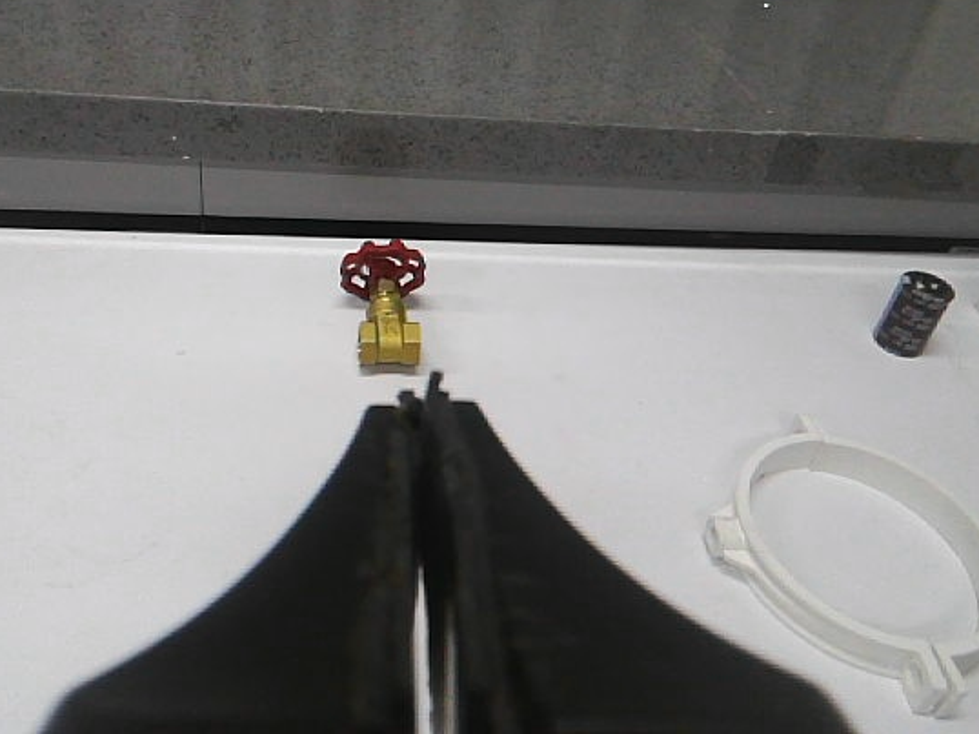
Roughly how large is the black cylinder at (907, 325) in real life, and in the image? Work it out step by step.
Actual size ≈ 5.4 cm
Edge pixels: (894, 354), (933, 275)
Size in pixels = √((933 − 894)² + (354 − 275)²) = 88 px
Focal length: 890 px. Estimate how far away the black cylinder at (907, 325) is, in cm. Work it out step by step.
Depth = focal length × actual size / size in pixels = 890 × 5.4 / 88 = 54.6 cm
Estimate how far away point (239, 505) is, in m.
0.42
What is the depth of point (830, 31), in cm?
77.1
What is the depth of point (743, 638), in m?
0.39
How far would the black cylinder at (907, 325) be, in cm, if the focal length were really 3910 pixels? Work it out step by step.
Depth = focal length × actual size / size in pixels = 3910 × 5.4 / 88 = 239.9 cm
